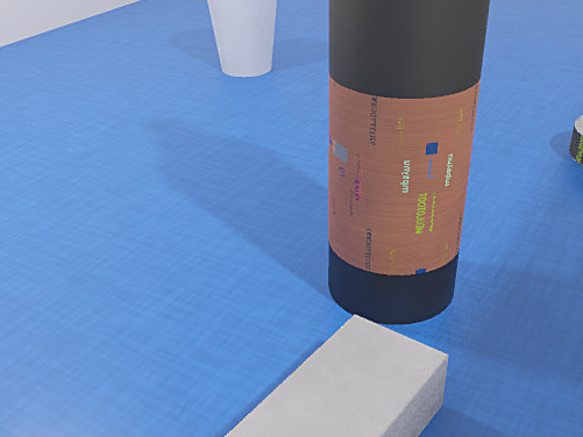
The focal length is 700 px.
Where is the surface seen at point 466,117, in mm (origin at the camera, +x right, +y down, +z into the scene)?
(98, -56, 392)

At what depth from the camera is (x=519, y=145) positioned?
0.677 metres

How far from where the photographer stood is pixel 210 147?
0.692 m

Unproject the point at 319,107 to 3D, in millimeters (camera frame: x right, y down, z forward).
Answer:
(31, -122, 772)

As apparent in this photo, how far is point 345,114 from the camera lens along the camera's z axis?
397 mm

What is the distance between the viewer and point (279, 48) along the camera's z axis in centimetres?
95.4

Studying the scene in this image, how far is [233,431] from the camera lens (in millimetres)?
329

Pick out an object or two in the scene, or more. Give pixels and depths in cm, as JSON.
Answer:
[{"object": "cup", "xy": [243, 20], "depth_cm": 81.7}]

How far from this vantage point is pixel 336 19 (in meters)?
0.378

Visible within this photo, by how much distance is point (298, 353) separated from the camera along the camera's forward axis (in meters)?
0.432

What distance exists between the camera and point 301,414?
0.337 metres

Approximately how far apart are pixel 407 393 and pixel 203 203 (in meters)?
0.300

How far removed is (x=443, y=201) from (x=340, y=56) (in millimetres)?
104
